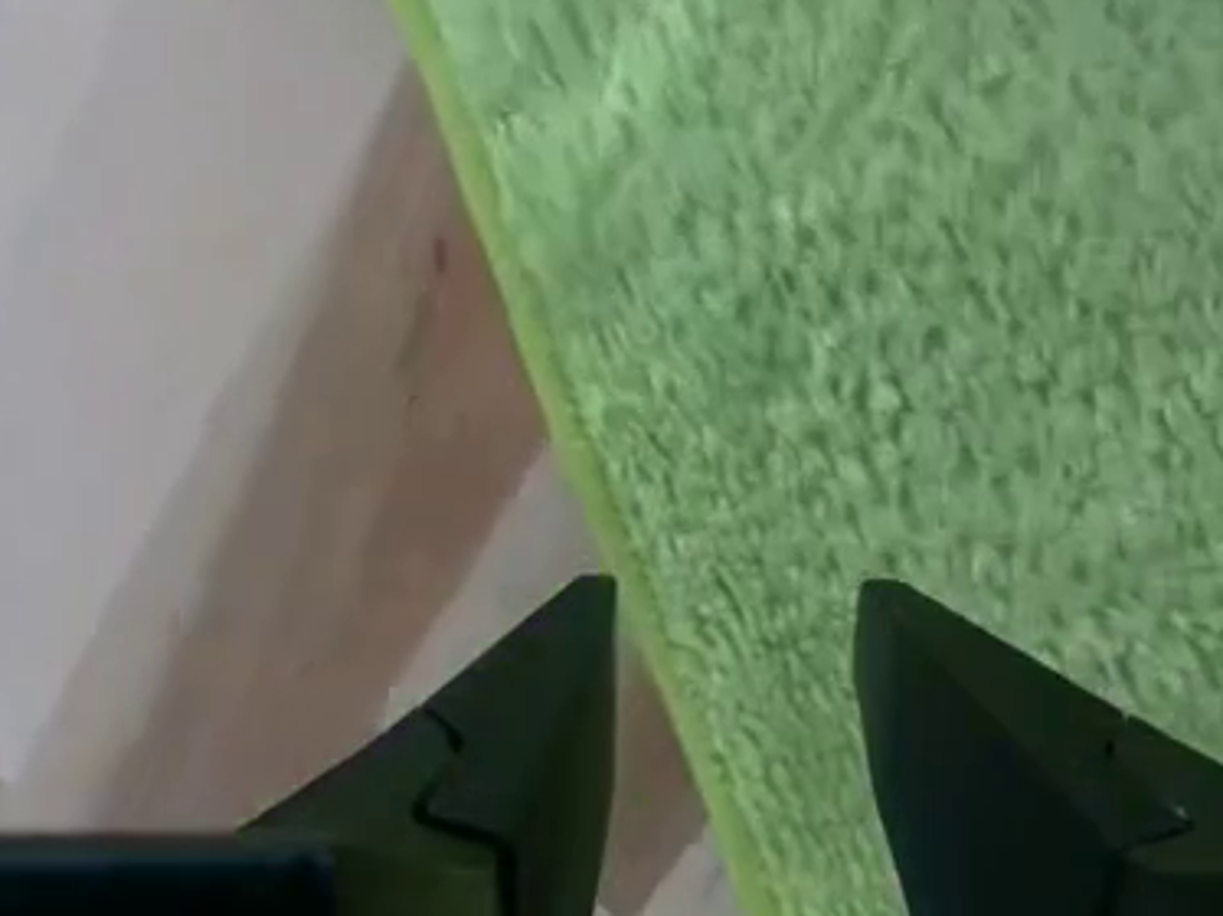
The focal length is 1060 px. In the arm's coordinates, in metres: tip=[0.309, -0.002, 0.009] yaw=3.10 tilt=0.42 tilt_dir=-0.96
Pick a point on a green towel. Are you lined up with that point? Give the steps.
Green towel: at (1084, 197)
Going straight down, the gripper lands at: (790, 598)
Error right in the image ≈ 0.034 m
Error up in the image ≈ 0.047 m
Image right, in the arm's axes = (cos(yaw), sin(yaw)) = (cos(3.10), sin(3.10)) = (-0.999, 0.042)
Image up, in the arm's axes = (-sin(yaw), cos(yaw)) = (-0.042, -0.999)
Move = error right × image right + error up × image up = 0.034 × (-0.999, 0.042) + 0.047 × (-0.042, -0.999) = (-0.036, -0.046) m
Target = tip + move = (0.309, -0.002) + (-0.036, -0.046) = (0.273, -0.048) m
Length of the move = √((-0.036)² + (-0.046)²) = 0.058 m
Lined up (within 0.02 m)? 0.058 ≥ 0.02, so no
